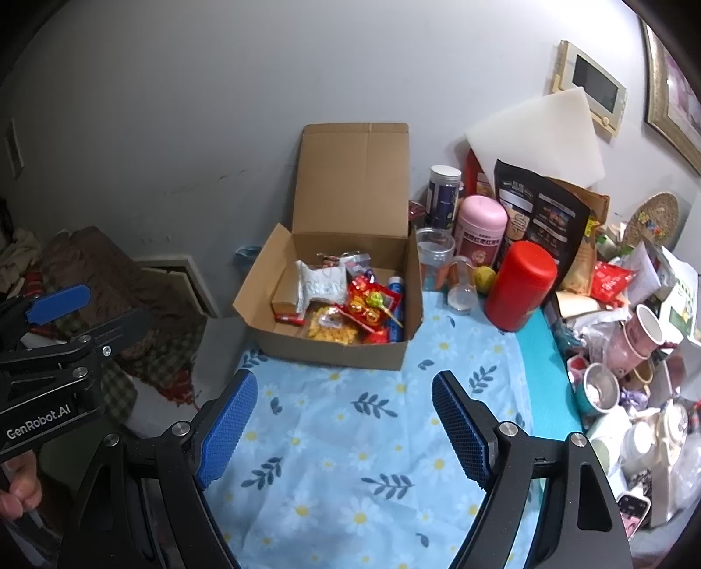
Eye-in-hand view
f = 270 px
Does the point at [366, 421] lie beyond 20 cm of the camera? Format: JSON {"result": true}
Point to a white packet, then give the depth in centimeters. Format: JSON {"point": [317, 285], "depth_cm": 44}
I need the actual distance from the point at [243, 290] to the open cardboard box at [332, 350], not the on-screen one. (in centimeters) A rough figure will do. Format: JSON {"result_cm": 16}
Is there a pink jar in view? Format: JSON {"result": true}
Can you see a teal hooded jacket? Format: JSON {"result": false}
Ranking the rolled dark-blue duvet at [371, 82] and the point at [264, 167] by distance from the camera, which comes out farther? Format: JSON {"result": null}
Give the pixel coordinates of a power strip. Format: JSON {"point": null}
